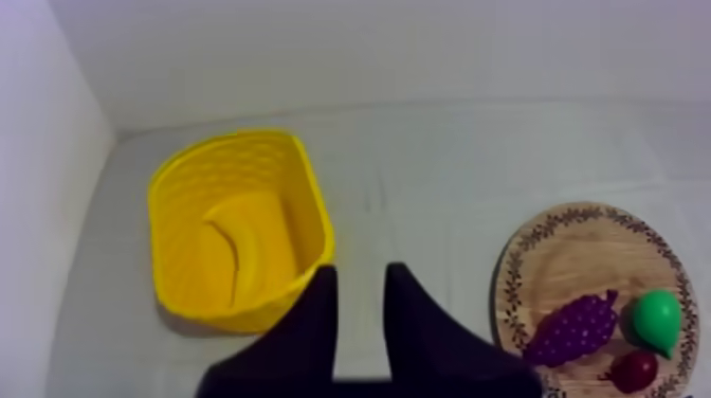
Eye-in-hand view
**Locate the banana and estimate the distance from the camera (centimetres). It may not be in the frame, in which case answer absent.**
x=238, y=250, 51cm

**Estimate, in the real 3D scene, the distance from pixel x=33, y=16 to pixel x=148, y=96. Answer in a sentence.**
I'd say 25cm.

